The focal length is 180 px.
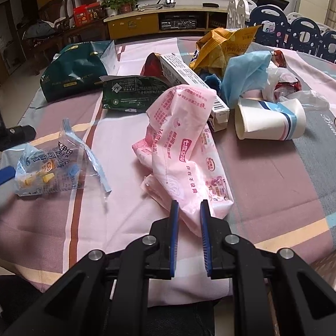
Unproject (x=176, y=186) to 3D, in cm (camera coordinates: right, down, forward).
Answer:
(0.6, 1.4, 13.1)

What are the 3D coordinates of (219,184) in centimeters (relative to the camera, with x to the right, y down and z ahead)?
(4.2, 1.4, 14.2)

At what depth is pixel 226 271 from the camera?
6.2cm

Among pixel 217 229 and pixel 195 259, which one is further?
pixel 195 259

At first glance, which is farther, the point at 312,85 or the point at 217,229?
the point at 312,85

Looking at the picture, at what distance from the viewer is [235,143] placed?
0.20 m

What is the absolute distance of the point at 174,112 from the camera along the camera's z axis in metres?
0.15

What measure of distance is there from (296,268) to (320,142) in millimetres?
234

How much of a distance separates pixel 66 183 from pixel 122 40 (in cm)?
232.2

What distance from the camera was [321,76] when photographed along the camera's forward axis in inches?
10.70

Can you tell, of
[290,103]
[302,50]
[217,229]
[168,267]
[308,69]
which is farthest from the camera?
[302,50]

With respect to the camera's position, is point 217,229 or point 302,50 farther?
point 302,50

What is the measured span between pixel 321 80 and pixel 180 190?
0.46 m

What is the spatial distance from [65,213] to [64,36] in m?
2.48

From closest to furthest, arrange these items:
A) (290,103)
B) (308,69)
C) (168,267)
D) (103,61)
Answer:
(168,267)
(290,103)
(103,61)
(308,69)

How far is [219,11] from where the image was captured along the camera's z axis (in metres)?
1.40

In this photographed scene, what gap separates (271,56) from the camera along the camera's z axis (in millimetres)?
143

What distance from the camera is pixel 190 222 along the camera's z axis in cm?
12.5

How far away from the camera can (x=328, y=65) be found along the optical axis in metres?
0.35

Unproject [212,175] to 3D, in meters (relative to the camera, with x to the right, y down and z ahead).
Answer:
(0.037, 0.006, 0.146)

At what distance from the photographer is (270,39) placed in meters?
0.99

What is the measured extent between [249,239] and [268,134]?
4.35 inches

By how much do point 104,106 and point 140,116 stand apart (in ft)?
0.18
